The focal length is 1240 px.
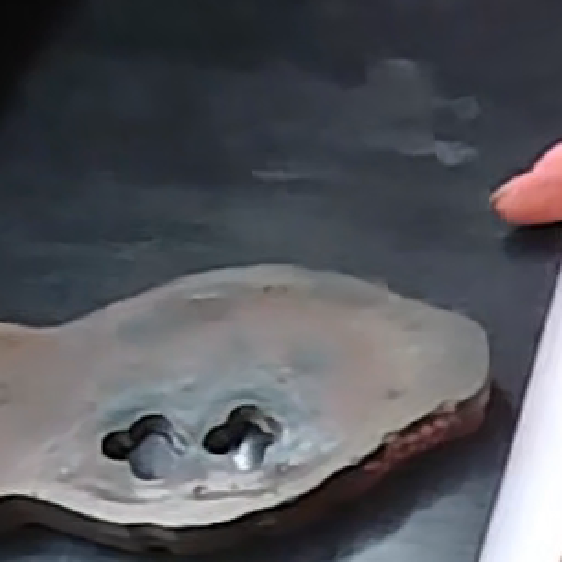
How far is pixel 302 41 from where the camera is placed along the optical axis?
0.466m

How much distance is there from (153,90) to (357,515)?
19.4 centimetres

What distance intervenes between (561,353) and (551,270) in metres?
0.026

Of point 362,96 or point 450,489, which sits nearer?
point 450,489

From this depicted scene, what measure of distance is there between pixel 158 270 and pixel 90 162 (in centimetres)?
5.7

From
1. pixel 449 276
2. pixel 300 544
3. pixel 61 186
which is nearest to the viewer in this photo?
pixel 300 544

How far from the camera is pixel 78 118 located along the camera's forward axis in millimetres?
462

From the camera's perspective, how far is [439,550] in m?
0.331

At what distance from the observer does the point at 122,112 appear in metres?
0.459

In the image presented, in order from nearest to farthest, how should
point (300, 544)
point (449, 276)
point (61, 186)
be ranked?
1. point (300, 544)
2. point (449, 276)
3. point (61, 186)

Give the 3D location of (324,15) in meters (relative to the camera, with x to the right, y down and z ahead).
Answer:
(0.016, -0.098, 0.473)

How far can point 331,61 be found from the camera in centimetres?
45.7

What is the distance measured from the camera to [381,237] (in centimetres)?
40.0

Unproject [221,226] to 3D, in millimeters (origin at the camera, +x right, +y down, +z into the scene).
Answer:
(-20, -18, 415)

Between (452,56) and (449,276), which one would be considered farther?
(452,56)

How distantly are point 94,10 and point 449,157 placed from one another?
164mm

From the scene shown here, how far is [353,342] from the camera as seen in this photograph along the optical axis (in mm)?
348

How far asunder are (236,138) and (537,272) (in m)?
0.122

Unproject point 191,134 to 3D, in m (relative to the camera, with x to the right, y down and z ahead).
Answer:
(-0.031, -0.051, 0.446)

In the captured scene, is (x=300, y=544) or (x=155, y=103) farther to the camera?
(x=155, y=103)

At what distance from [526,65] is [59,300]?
0.179 m

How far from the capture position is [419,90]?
44.0 cm

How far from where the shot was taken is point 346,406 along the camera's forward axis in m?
0.335
